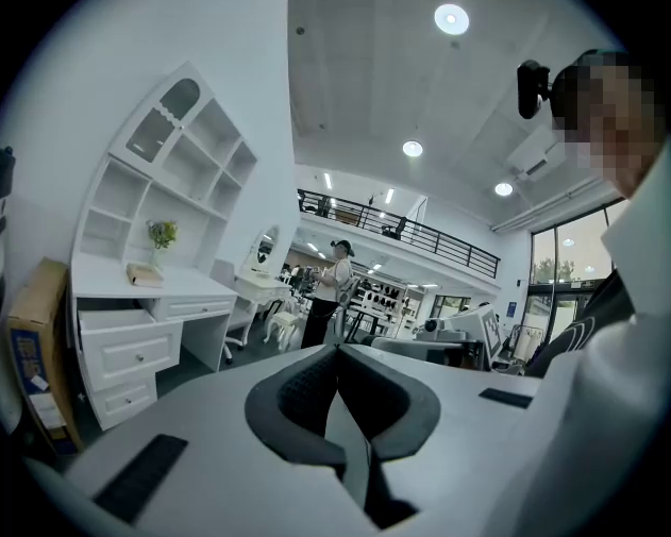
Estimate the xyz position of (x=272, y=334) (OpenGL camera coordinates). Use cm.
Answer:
(-102.6, -108.0, -241.0)

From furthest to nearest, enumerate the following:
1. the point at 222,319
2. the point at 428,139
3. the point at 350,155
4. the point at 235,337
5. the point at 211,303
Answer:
the point at 350,155, the point at 428,139, the point at 235,337, the point at 222,319, the point at 211,303

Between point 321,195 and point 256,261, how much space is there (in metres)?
4.553

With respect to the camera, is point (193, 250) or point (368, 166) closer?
point (193, 250)

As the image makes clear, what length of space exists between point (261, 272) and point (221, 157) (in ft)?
5.660

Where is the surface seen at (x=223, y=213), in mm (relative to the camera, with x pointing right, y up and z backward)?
(-1020, 505, -1247)

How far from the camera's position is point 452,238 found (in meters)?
4.988

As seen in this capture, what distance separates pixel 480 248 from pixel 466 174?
2.933 meters

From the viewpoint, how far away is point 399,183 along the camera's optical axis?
17.283 feet

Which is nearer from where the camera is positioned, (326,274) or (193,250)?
(193,250)

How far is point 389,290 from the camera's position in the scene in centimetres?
543.1

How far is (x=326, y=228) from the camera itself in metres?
5.539

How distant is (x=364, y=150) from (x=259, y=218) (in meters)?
4.789

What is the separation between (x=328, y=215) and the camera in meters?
5.951

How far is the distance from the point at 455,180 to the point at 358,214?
152.16 inches

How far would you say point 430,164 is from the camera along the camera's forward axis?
442.9 cm

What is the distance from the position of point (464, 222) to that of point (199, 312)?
7.817m

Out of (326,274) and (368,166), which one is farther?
(368,166)

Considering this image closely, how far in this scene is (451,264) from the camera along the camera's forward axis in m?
4.764

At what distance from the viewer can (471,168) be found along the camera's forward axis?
3.937 m

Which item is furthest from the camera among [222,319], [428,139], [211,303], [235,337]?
[428,139]

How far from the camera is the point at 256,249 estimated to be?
220.5cm

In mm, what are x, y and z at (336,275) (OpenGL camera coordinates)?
(14, -98, -2076)
